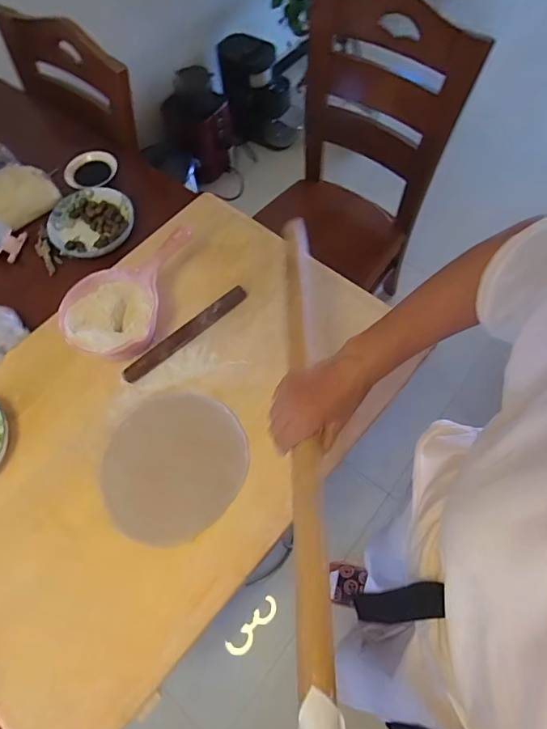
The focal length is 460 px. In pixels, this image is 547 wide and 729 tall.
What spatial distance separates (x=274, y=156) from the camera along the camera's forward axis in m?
1.949

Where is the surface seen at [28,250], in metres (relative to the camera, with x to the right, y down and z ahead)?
(-0.497, -0.231, 0.908)

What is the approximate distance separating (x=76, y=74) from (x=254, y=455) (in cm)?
96.3

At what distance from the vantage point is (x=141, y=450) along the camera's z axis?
0.686 metres

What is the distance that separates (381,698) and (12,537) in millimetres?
575

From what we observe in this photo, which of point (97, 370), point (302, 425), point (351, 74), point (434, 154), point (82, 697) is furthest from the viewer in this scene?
point (434, 154)

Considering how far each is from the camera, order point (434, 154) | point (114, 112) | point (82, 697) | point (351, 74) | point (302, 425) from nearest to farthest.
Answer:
point (302, 425), point (82, 697), point (114, 112), point (351, 74), point (434, 154)

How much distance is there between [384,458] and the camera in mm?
1422

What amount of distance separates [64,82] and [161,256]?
66.4cm

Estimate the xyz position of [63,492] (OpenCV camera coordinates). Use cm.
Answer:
(-31.1, 18.9, 67.2)

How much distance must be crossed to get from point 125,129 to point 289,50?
125.2 centimetres

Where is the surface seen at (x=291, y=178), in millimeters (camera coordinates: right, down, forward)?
(80, -827, 2002)

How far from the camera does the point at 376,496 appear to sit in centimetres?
138.0

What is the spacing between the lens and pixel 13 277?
90.2 cm

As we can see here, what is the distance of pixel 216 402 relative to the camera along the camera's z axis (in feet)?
2.407

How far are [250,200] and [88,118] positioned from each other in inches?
37.73

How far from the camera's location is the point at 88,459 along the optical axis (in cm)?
69.6

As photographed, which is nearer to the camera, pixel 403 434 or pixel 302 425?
pixel 302 425

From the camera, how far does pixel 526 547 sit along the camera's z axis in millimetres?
269

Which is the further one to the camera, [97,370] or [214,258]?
[214,258]

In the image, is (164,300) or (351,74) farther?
(351,74)

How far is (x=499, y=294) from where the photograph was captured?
0.393 metres

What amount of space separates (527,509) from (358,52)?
1228 millimetres
